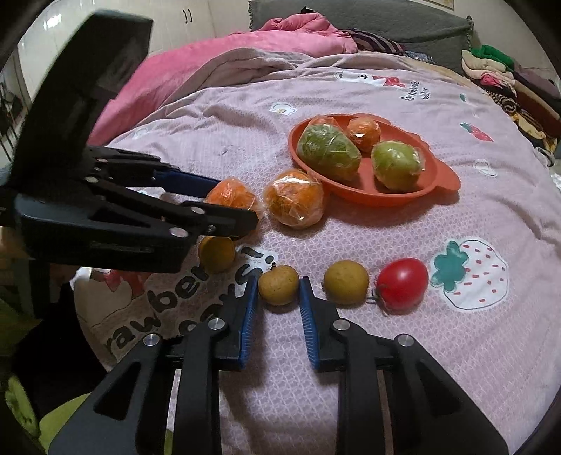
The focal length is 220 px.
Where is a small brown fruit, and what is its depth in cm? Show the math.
Location: (279, 284)
Endpoints: (258, 285), (298, 285)
Span in the image = 298 - 258 = 40 px
Actual span ~ 2.2 cm
Distance = focal length * actual span / span in the image = 220 * 2.2 / 40 = 12.1 cm
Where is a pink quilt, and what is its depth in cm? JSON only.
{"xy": [196, 67], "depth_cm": 33.5}
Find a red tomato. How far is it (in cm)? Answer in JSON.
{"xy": [401, 284], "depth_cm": 10.0}
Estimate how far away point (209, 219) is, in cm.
11.2
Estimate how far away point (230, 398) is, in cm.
8.2
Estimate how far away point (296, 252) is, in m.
0.141
